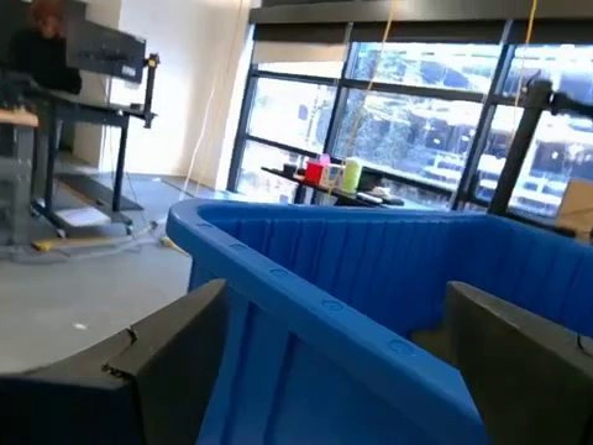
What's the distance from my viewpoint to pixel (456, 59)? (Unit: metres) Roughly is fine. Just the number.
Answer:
3.4
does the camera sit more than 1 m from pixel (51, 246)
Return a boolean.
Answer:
True
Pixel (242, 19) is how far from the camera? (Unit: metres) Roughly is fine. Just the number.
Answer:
5.2
